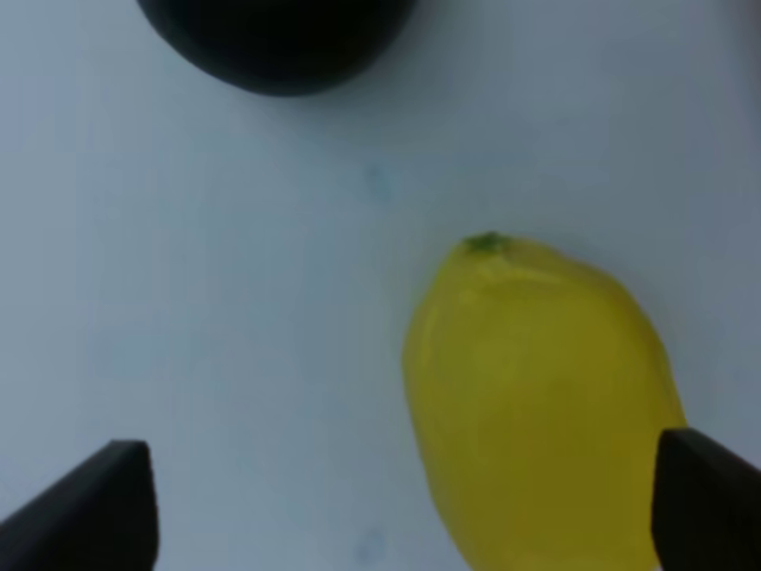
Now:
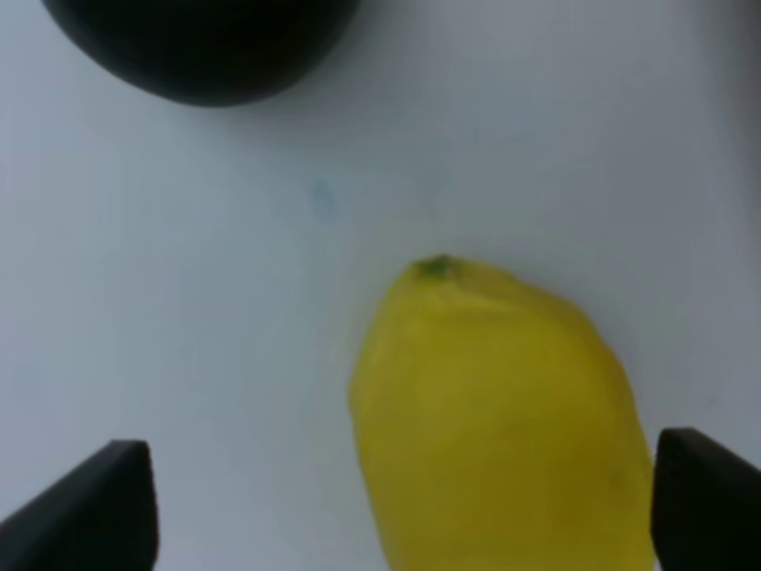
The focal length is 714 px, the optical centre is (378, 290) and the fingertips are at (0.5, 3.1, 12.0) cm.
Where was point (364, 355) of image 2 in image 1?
[415, 326]
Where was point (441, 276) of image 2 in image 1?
[491, 251]
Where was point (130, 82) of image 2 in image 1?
[209, 73]
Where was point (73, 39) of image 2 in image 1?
[162, 35]
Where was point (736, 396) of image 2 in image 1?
out of view
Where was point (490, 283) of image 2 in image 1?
[535, 258]
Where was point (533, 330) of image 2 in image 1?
[575, 298]
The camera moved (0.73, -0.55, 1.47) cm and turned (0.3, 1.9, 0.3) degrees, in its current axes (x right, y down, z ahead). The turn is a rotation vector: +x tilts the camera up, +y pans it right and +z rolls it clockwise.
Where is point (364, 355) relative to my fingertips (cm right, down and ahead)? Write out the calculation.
In image 1: (415, 326)
Lens distortion: small
Without the rotation = (415, 326) rotated by (-0.3, -1.9, -0.3) degrees = (391, 330)
Parallax in x = 391 − 364 = 27 px
Pixels from centre = 391 − 378 = 13 px
Depth = (focal length × move right − pixels from centre × move ahead) / parallax = (714 × 0.73 − 13 × 1.47) / 27 = (521.22 − 19.11) / 27 = 502.11 / 27 = 18.6 cm
Right of the camera = (x − centre x) × depth / focal length = (364 − 378) × 18.6 / 714 = -0.4 cm
Down from the camera = (y − centre y) × depth / focal length = (355 − 290) × 18.6 / 714 = 1.7 cm
Offset = (right, down, depth) − fingertips = (-0.4, 1.7, 18.6) − (0.5, 3.1, 12.0) = (-0.9, -1.4, 6.6) cm
Between the fingers? no
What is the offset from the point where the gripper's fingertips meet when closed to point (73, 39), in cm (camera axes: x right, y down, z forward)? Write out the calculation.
In image 1: (162, 35)
Lens distortion: small
Without the rotation = (162, 35) rotated by (-0.3, -1.9, -0.3) degrees = (135, 38)
Parallax in x = 135 − 73 = 62 px
Pixels from centre = 135 − 378 = -243 px
Depth = (focal length × move right − pixels from centre × move ahead) / parallax = (714 × 0.73 − (-243) × 1.47) / 62 = (521.22 − (-357.21)) / 62 = 878.43 / 62 = 14.2 cm
Right of the camera = (x − centre x) × depth / focal length = (73 − 378) × 14.2 / 714 = -6.1 cm
Down from the camera = (y − centre y) × depth / focal length = (39 − 290) × 14.2 / 714 = -5.0 cm
Offset = (right, down, depth) − fingertips = (-6.1, -5.0, 14.2) − (0.5, 3.1, 12.0) = (-6.6, -8.1, 2.2) cm
Between the fingers? no
